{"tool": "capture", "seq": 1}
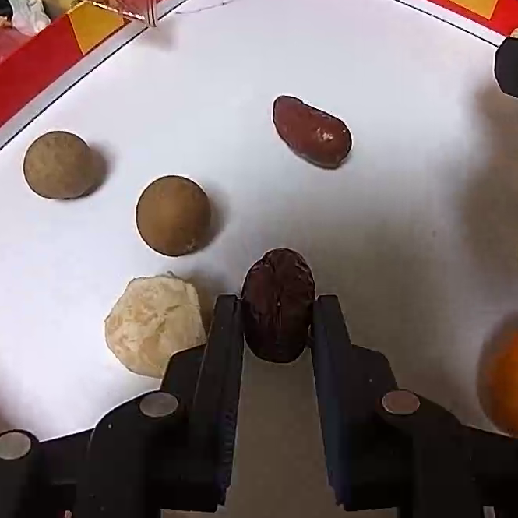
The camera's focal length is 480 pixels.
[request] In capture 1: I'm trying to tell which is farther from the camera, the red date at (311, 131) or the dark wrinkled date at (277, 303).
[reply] The red date.
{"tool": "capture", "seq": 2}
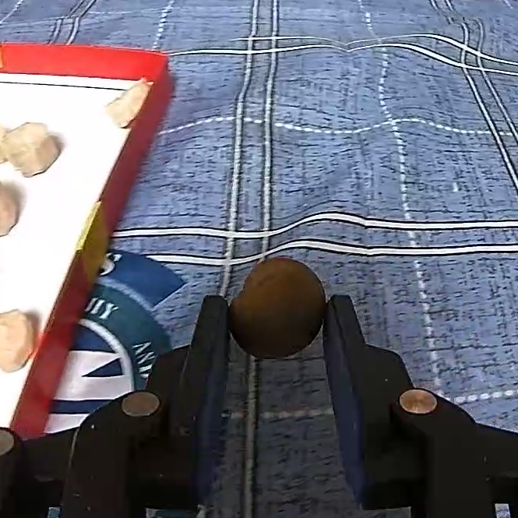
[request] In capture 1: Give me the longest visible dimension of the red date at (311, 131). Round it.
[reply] Approximately 1 inch.
